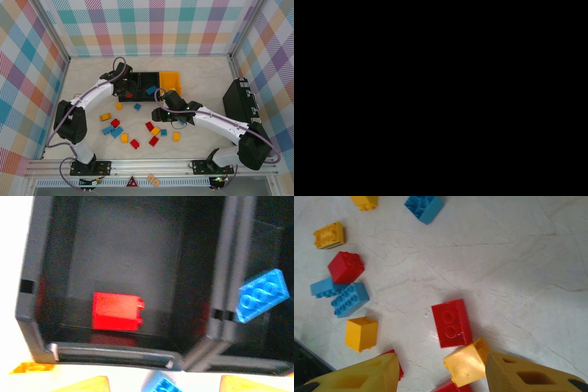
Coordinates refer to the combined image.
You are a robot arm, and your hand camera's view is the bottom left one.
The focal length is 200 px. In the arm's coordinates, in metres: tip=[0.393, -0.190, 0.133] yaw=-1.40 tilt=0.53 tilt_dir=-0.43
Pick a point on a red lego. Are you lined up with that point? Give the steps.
Red lego: at (117, 311)
Going straight down, the gripper lands at: (136, 353)
Offset right in the picture: about -0.011 m
Offset up in the picture: about 0.031 m
Picture right, in the arm's axes = (cos(yaw), sin(yaw)) = (cos(-1.40), sin(-1.40)) = (0.170, -0.985)
Picture up, in the arm's axes = (-sin(yaw), cos(yaw)) = (0.985, 0.170)
Move = offset right * picture right + offset up * picture up = -0.011 * (0.170, -0.985) + 0.031 * (0.985, 0.170) = (0.029, 0.016) m
Goal = tip + move = (0.393, -0.190) + (0.029, 0.016) = (0.422, -0.174) m
Distance to move = sqrt(0.029^2 + 0.016^2) = 0.033 m
Lined up (within 0.02 m)? 0.033 >= 0.02, so no
